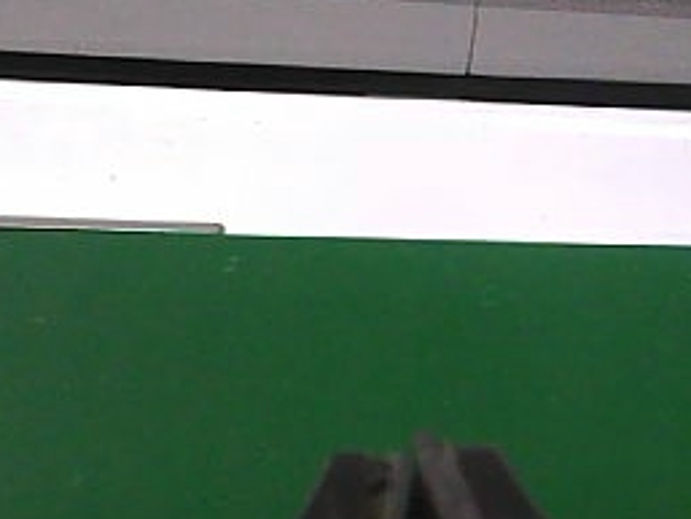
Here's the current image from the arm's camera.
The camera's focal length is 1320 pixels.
**Question:** What's the distance from my viewpoint to point (340, 278)?
**Answer:** 16 inches

**Question:** i need the depth for point (146, 474)
**Answer:** 14 inches

**Question:** Which object lies further away from the lens, point (686, 307) or point (603, 87)?
**Answer:** Point (603, 87)

**Question:** Could you estimate how far point (689, 283) is from the camera?
**Answer:** 16 inches

**Question:** What's the z-distance of point (436, 469) from the camera?
**Answer:** 4 inches

